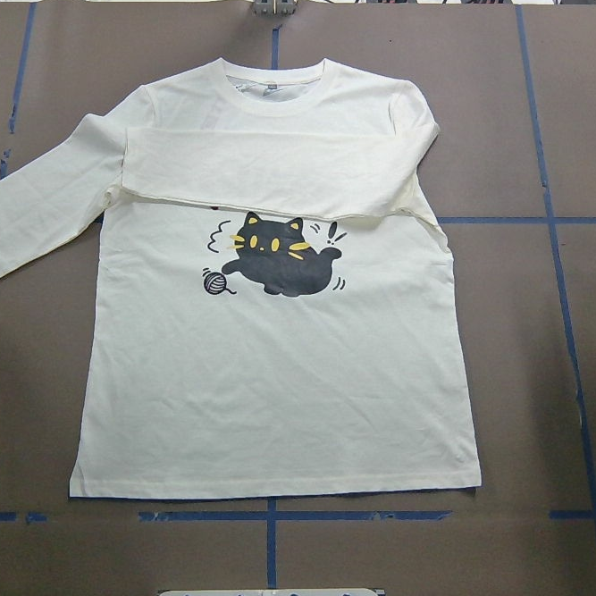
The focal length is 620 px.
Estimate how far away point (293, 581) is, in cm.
73.1
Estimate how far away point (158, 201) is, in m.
0.901
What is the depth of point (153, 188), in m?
0.904
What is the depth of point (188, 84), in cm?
97.7
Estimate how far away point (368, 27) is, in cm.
102.7
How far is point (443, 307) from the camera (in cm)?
84.9
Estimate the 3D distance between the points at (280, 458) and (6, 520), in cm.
33.7
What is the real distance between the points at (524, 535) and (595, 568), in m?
0.086
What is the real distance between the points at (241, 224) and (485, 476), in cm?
46.5
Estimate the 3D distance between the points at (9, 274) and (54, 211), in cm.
11.1
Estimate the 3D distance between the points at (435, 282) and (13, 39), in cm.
77.6
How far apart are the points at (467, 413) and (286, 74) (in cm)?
57.8
